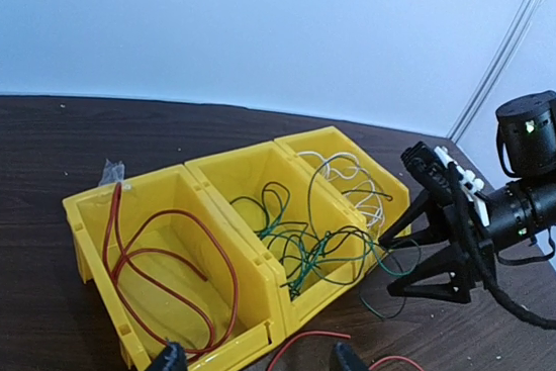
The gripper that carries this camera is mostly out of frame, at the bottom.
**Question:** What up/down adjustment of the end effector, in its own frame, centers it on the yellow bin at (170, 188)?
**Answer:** 4.5 centimetres down

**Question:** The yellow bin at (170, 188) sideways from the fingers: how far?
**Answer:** 8.1 centimetres to the left

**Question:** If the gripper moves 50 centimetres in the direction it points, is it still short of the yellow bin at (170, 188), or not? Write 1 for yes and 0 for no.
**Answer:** 0

